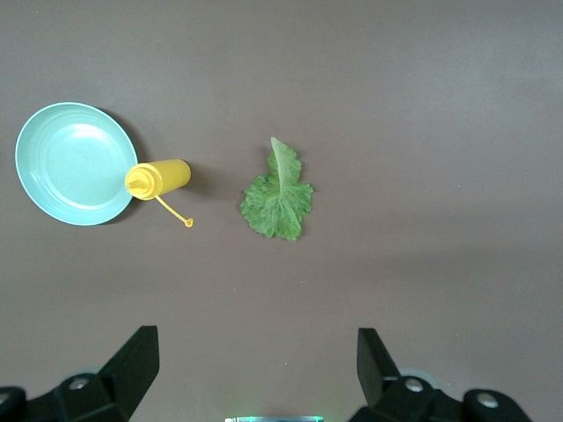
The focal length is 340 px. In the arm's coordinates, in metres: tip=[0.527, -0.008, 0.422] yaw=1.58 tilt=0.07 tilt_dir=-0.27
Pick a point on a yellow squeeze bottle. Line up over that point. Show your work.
Yellow squeeze bottle: pixel (163, 178)
Spot straight below the gripper: (279, 203)
Error right in the picture ~ -0.151 m
Error up in the picture ~ 0.053 m
Picture right, in the arm's axes = (cos(yaw), sin(yaw)) = (cos(1.58), sin(1.58)) = (-0.009, 1.000)
Picture up, in the arm's axes = (-sin(yaw), cos(yaw)) = (-1.000, -0.009)
Move = error right * picture right + error up * picture up = -0.151 * (-0.009, 1.000) + 0.053 * (-1.000, -0.009) = (-0.052, -0.151) m
New position = tip + move = (0.527, -0.008) + (-0.052, -0.151) = (0.475, -0.159) m
Distance to move = sqrt((-0.052)**2 + (-0.151)**2) = 0.160 m
Lined up before moving (within 0.02 m)? 0.160 >= 0.02, so no
